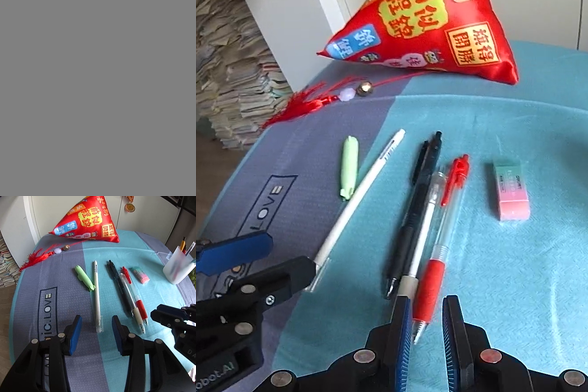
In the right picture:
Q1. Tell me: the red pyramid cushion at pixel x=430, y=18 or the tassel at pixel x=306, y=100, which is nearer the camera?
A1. the red pyramid cushion

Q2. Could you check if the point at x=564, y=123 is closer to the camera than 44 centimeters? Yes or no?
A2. yes

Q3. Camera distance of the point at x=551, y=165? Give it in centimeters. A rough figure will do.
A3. around 18 centimeters

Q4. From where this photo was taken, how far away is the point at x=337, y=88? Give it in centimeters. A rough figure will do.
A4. around 34 centimeters

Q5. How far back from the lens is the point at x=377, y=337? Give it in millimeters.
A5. around 87 millimeters

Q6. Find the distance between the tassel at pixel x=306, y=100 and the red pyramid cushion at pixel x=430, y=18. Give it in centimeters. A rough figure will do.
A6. around 20 centimeters

